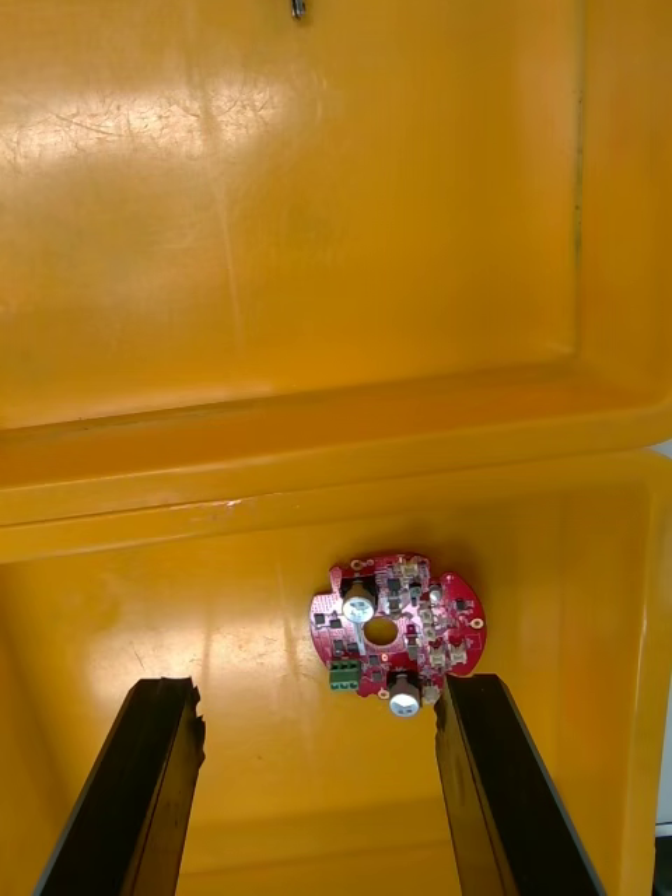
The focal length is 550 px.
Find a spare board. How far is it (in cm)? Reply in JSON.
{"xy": [396, 636], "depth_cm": 29.0}
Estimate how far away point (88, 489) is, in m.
0.201
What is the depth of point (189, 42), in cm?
21.0
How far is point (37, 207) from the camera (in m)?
0.227
